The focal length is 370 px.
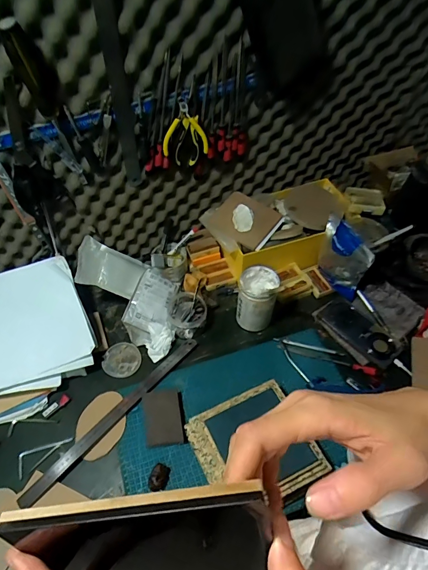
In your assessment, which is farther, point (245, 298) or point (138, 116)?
point (245, 298)

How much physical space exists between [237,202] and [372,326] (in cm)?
39.3

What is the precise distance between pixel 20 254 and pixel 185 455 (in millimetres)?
522

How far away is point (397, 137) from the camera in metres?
0.961

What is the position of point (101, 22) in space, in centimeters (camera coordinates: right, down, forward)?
(-15.1, -34.7, 50.4)

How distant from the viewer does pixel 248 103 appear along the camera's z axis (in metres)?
0.683

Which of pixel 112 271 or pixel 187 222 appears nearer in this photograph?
pixel 112 271

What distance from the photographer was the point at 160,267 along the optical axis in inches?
32.04

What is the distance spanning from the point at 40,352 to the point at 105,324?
15.4 centimetres

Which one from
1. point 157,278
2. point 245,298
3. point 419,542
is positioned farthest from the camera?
point 157,278

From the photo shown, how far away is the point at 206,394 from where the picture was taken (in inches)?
27.80

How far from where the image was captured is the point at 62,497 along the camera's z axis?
0.576 metres

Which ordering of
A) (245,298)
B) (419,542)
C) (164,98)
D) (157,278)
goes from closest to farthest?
1. (419,542)
2. (164,98)
3. (245,298)
4. (157,278)

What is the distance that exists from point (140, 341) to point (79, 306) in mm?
145

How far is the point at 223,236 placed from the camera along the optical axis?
32.00 inches

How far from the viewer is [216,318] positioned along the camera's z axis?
0.811 m

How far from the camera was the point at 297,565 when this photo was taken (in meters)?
0.172

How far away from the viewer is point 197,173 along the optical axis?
751 millimetres

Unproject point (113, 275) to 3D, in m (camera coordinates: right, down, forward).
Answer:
(-0.214, -0.019, 0.764)

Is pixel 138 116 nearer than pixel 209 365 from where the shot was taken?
Yes

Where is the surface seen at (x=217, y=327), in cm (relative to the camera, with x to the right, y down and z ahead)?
(0.6, 9.5, 80.3)

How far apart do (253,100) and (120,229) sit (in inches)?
14.03

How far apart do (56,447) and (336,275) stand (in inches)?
26.49
